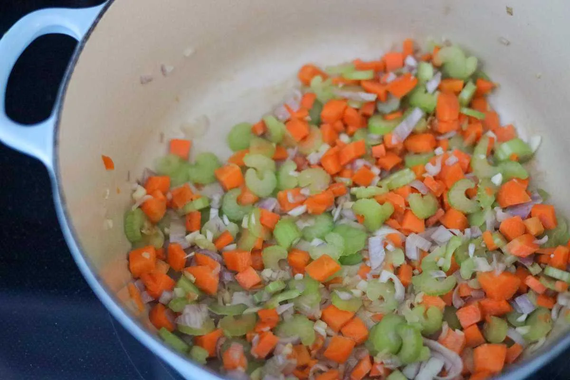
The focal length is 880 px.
- What's the range from the camera to the diced carrot located at column 498, row 284 in mm?
- 376mm
- Give your best guess for how wide the diced carrot located at column 498, row 284 is. Give it in mm.
- 12mm
- Roughly how long would you say the diced carrot located at column 498, row 284 is in mm?
- 18mm
- Can u tell how long the chopped celery located at column 433, row 284 is
Give it in mm.
- 19mm
